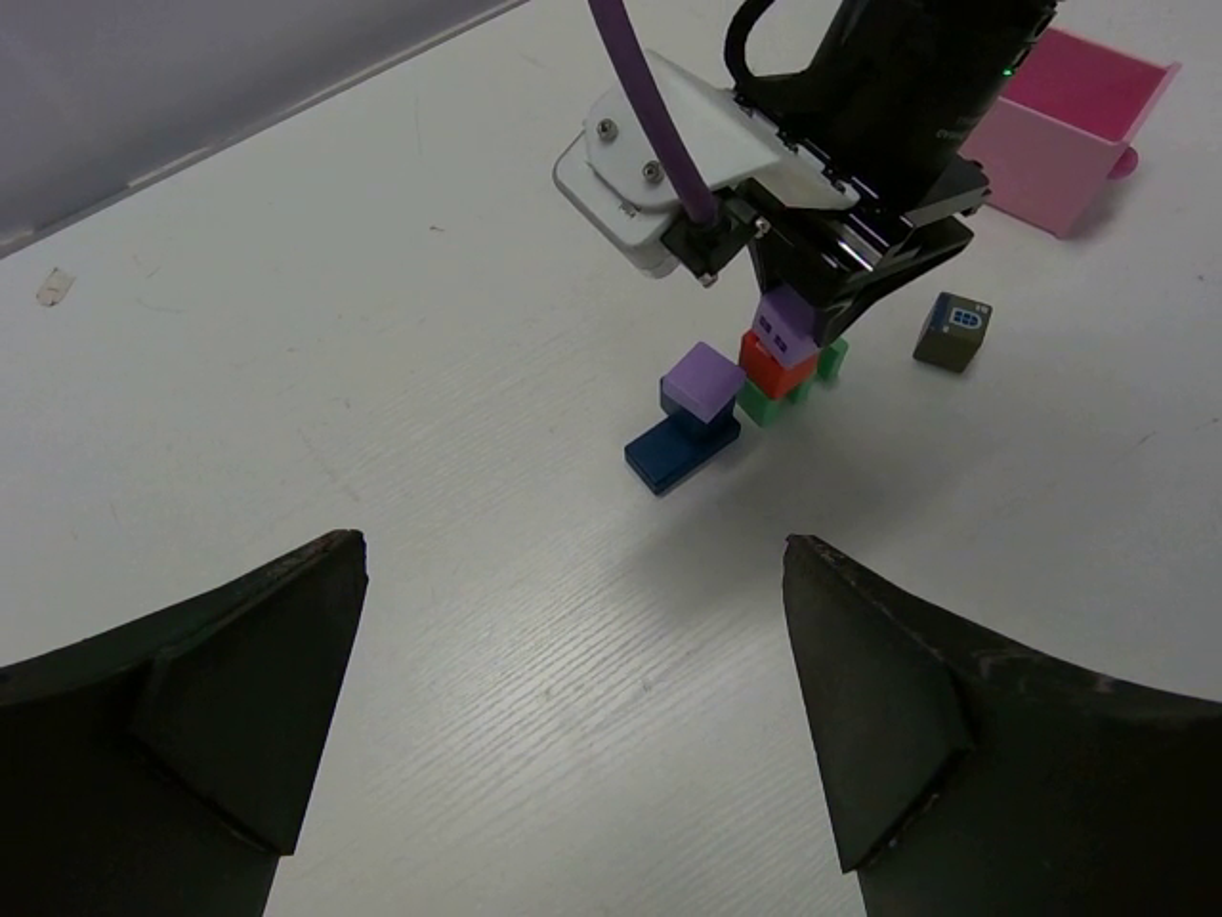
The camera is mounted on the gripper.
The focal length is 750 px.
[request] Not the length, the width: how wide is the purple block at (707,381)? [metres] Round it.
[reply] 0.03 metres.
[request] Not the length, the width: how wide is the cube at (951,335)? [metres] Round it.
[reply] 0.03 metres.
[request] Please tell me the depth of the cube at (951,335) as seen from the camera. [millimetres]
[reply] 408 millimetres.
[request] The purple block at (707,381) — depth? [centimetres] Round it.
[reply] 37 centimetres.
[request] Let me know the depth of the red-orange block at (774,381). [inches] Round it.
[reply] 15 inches.
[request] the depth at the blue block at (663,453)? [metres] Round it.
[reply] 0.41 metres.
